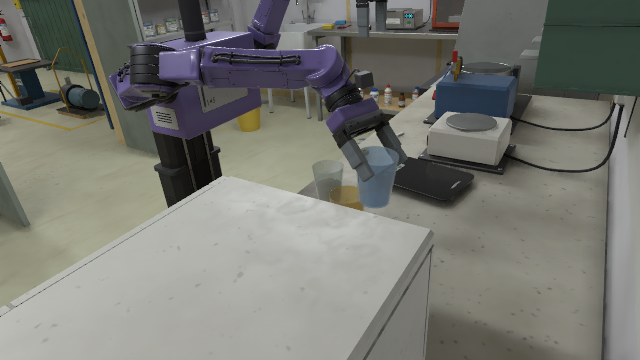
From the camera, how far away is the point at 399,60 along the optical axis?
4.06 meters

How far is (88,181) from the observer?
10.745 feet

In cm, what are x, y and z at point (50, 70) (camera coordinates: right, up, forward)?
(-499.0, 202.7, 756.6)

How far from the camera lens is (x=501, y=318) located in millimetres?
678

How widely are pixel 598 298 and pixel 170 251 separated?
0.70 metres

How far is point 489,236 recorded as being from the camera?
0.88m

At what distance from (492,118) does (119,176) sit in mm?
3016

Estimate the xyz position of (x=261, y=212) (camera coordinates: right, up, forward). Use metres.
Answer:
(-0.070, -0.039, 0.491)

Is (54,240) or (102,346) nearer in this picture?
(102,346)

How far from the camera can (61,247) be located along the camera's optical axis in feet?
8.15

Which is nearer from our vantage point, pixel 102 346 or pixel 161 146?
pixel 102 346

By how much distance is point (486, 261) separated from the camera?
805 millimetres

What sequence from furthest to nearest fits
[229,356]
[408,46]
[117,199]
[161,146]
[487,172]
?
[408,46]
[117,199]
[161,146]
[487,172]
[229,356]

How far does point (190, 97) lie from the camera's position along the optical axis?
3.716 feet

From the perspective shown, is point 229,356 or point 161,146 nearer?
point 229,356

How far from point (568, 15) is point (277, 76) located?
463 mm

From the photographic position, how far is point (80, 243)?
250.8 centimetres

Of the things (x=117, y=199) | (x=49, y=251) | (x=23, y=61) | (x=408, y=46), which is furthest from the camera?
(x=23, y=61)

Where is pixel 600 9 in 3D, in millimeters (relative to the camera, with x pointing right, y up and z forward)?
(297, 181, 433)

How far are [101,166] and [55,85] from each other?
12.925 ft

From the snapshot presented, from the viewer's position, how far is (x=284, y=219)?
1.556ft

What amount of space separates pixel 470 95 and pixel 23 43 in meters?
9.11

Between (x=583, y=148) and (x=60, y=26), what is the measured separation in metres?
8.01
